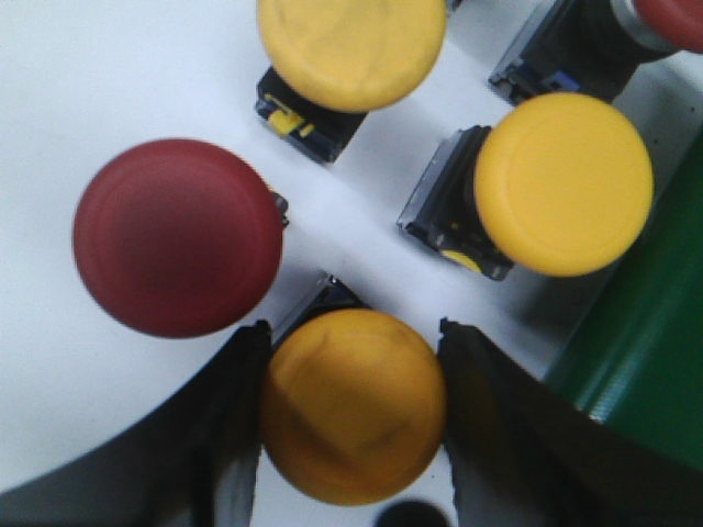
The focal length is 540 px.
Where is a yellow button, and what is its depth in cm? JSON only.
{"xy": [565, 183], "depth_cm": 11.1}
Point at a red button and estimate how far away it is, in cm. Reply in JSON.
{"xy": [179, 230], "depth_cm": 10.1}
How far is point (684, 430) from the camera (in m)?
0.12
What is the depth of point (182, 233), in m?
0.10
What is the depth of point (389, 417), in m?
0.11
